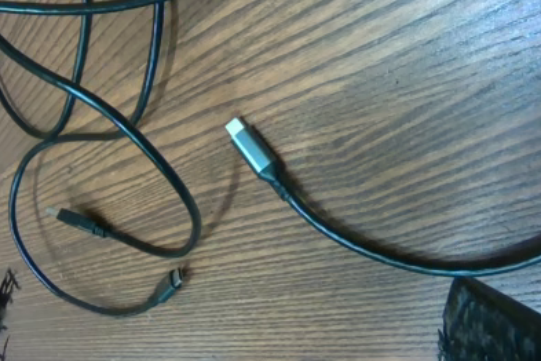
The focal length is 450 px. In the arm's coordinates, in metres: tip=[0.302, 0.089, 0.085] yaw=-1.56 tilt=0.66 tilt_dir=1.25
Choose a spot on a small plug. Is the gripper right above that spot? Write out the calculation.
Small plug: at (73, 218)
Going straight down, the gripper lands at: (381, 177)
Gap right in the image ≈ -0.195 m
Gap up in the image ≈ -0.066 m
Image right, in the arm's axes = (cos(yaw), sin(yaw)) = (cos(-1.56), sin(-1.56)) = (0.011, -1.000)
Image up, in the arm's axes = (-sin(yaw), cos(yaw)) = (1.000, 0.011)
Move = gap right × image right + gap up × image up = -0.195 × (0.011, -1.000) + (-0.066) × (1.000, 0.011) = (-0.068, 0.194) m
Goal = tip + move = (0.302, 0.089) + (-0.068, 0.194) = (0.234, 0.283) m
Distance to move = √((-0.068)² + 0.194²) = 0.206 m
Lined up (within 0.02 m)? 0.206 ≥ 0.02, so no
